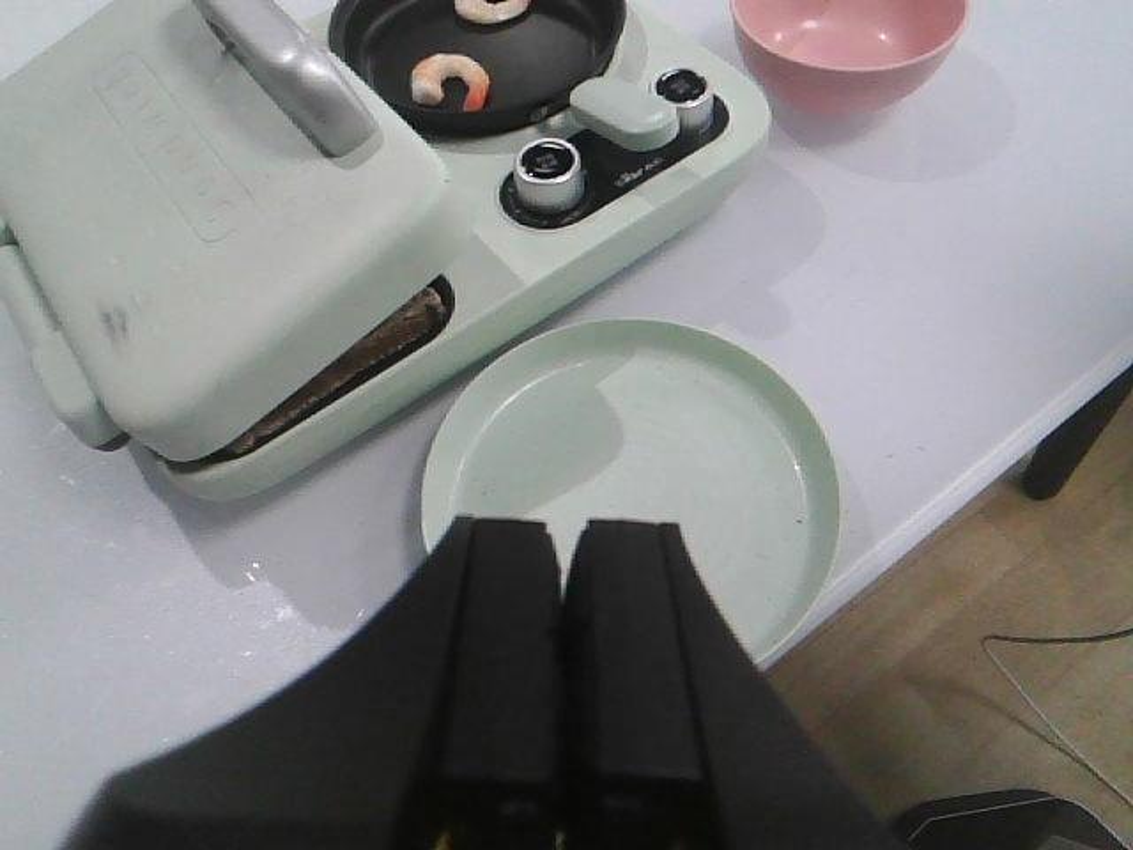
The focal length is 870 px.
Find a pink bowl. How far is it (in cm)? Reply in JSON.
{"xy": [850, 43], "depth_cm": 53.1}
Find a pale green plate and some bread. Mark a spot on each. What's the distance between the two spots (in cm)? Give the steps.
Pale green plate: pixel (629, 480), depth: about 40.2 cm
Bread: pixel (363, 355), depth: about 37.1 cm
Gap across the image: about 12.9 cm
Depth gap = 40.2 - 37.1 = 3.1 cm
Total distance = sqrt(gap across the image^2 + depth gap^2) = sqrt(12.9^2 + 3.1^2) = 13.3 cm
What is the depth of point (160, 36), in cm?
41.5
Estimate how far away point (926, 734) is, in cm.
107.4
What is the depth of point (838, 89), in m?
0.48
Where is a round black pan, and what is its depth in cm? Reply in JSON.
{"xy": [533, 73], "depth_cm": 48.4}
